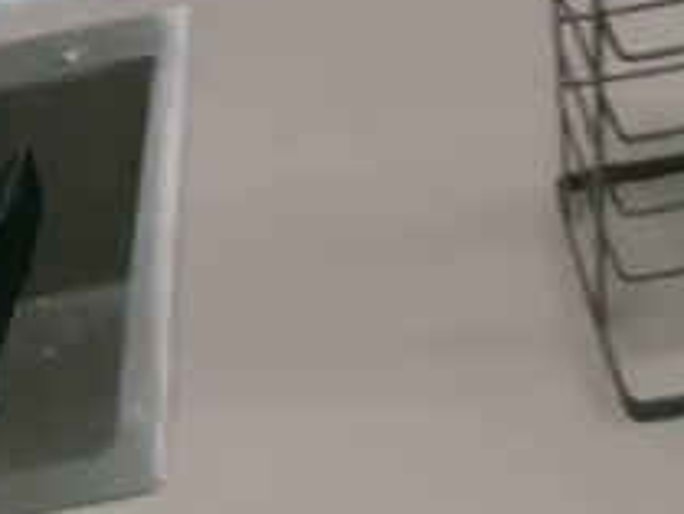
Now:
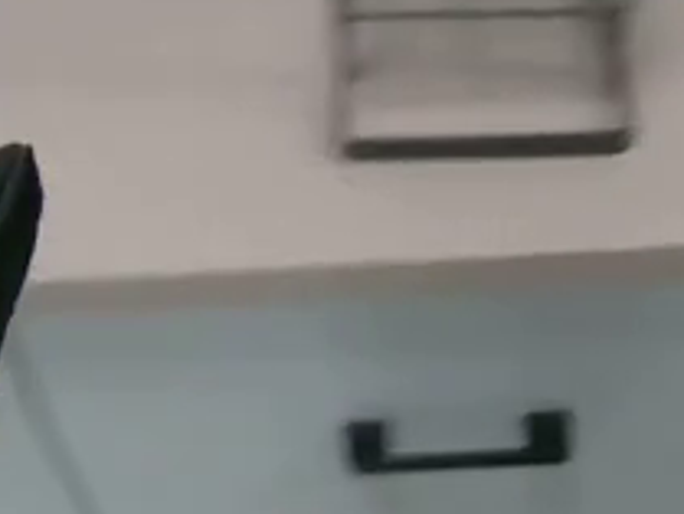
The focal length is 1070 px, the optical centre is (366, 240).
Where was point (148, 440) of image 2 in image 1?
out of view
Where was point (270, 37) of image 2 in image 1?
[506, 295]
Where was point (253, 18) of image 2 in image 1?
[481, 275]
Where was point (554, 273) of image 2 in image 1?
out of view
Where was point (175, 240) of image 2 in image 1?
out of view
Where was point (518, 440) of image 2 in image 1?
out of view
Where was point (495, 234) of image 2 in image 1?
out of view
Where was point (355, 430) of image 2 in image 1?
out of view
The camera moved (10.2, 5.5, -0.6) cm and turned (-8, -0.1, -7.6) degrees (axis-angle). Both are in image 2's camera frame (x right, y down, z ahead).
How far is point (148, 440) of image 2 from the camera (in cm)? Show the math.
In image 1: out of view, so can't triangulate
Depth by eye ~ 45.4 cm
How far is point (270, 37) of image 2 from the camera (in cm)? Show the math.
In image 1: (506, 295)
Lens distortion: small
Corrected for the turn = (506, 295) rotated by (8, 0.1, 7.6) degrees = (509, 164)
Disparity in x = 509 - 270 = 239 px
Pixels from centre = 509 - 366 = 143 px
Depth = (focal length * move right - pixels from centre * move ahead) / disparity = (1070 * 10.2 - 143 * (-0.6)) / 239 = (10914 - (-85.8)) / 239 = 10999.8 / 239 = 46.0 cm
